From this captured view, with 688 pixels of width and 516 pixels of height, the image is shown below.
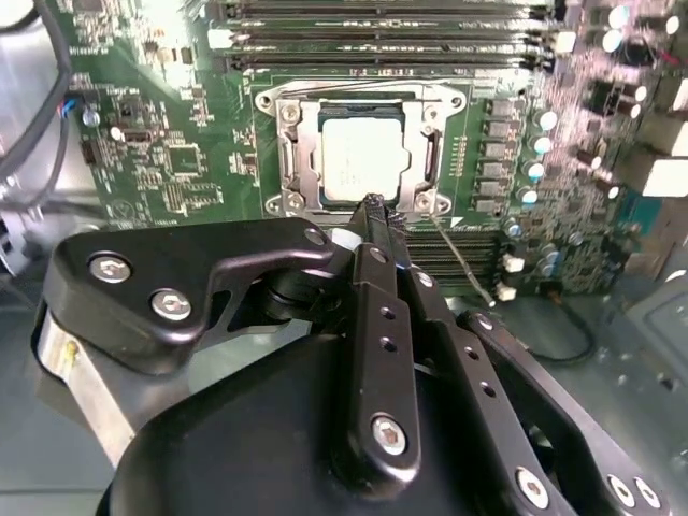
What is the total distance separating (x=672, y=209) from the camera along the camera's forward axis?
0.22 meters

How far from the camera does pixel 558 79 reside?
20.4 cm

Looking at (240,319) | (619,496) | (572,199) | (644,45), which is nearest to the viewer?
(619,496)

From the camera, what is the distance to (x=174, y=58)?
0.20 metres

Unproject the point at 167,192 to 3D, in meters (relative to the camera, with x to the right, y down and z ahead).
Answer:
(-0.096, -0.034, 0.232)

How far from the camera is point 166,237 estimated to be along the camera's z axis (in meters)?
0.09

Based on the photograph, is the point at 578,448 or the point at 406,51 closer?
the point at 578,448

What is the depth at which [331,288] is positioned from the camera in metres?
0.11

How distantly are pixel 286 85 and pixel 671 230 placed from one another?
0.689 feet

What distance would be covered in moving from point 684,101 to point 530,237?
94 millimetres

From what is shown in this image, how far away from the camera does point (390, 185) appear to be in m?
0.22

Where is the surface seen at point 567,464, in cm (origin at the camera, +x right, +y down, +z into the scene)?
(4.5, 4.2, 8.5)

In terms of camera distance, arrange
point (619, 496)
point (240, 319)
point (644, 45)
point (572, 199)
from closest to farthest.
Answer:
point (619, 496) → point (240, 319) → point (644, 45) → point (572, 199)

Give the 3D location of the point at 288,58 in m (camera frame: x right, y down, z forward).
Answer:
(-0.025, -0.091, 0.196)

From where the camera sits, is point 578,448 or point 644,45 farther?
point 644,45

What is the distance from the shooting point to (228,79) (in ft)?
0.67

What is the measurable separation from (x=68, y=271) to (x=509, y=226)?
0.22m

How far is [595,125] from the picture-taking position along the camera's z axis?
21.5 centimetres

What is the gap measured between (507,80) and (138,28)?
0.570 feet

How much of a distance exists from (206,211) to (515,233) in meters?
0.17

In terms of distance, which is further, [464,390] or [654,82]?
[654,82]

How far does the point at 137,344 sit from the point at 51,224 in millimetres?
244

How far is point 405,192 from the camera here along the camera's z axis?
225mm
